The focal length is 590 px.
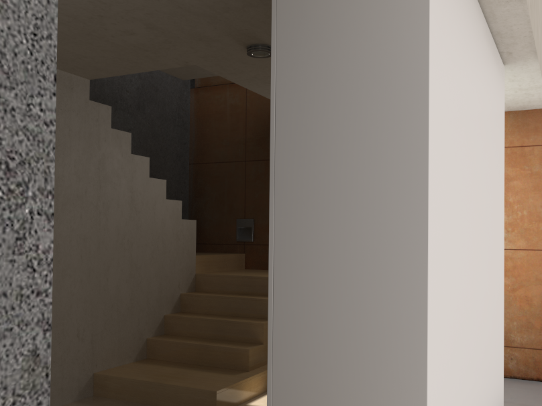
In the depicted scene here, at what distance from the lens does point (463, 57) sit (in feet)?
8.59

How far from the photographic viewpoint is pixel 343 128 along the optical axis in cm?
214

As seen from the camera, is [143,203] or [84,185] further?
[143,203]

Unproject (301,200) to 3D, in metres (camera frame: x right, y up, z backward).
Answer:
(0.11, 0.01, -2.20)

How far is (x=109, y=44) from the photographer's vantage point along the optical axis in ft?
12.7

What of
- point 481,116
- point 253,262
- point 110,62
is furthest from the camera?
point 253,262

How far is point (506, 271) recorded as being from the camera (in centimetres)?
558

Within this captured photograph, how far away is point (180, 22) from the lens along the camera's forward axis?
3447mm

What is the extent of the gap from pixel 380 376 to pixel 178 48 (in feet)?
8.76

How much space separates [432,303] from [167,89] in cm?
548

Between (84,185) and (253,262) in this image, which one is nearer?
(84,185)

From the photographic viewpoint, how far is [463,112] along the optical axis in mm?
2610

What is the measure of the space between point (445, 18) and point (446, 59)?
150mm

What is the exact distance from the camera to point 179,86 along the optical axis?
7161mm

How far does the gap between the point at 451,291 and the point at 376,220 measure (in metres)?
0.54

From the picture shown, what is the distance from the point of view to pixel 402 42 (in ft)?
6.76

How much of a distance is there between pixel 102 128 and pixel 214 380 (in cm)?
220

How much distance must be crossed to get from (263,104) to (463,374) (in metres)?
4.78

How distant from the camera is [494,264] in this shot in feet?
11.8

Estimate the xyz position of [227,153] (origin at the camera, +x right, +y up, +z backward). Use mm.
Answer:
(-510, 581, -7063)

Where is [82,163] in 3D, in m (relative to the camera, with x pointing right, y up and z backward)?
(-1.46, 0.31, -4.65)

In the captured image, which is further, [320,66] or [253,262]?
[253,262]

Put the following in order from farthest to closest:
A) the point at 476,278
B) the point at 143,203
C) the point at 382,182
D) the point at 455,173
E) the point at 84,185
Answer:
the point at 143,203
the point at 84,185
the point at 476,278
the point at 455,173
the point at 382,182
